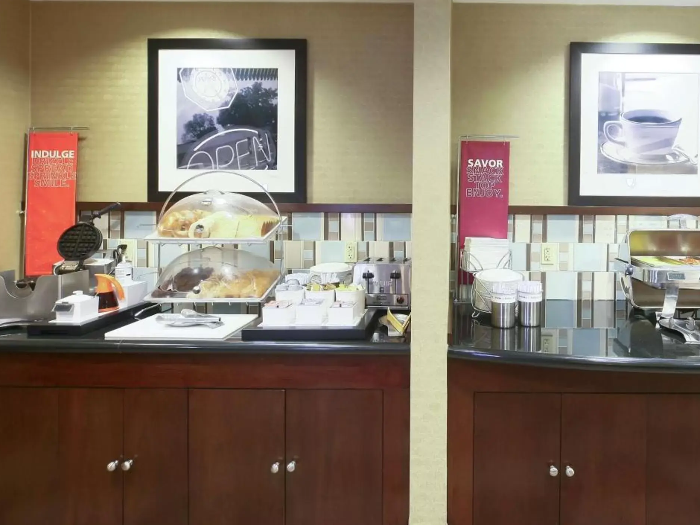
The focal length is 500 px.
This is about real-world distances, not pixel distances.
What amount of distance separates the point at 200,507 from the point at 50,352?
87 cm

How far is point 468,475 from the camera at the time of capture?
2.03 meters

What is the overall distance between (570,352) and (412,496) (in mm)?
842

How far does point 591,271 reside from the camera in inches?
106

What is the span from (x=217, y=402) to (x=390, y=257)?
116cm

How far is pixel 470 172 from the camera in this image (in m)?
2.65

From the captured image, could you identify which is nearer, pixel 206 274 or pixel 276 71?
pixel 206 274

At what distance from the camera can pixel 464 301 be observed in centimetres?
271

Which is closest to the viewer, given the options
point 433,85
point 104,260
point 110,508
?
point 433,85

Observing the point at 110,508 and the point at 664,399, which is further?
the point at 110,508

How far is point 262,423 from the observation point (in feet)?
7.09

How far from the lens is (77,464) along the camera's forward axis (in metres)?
2.30

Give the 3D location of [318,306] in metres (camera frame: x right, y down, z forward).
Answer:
(-0.12, 0.18, 2.17)

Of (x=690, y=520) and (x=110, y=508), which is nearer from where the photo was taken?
(x=690, y=520)

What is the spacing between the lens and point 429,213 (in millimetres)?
1954

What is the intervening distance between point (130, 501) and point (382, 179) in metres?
1.88

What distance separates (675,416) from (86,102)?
341 cm

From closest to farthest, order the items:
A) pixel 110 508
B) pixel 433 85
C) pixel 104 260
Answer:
1. pixel 433 85
2. pixel 110 508
3. pixel 104 260

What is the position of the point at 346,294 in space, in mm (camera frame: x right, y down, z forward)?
(0, 130, 2202)

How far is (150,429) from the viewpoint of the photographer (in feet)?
7.34

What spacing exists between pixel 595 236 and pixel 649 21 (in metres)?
1.26

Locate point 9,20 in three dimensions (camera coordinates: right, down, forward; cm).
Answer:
(-184, -135, 297)

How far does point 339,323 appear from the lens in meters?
2.18
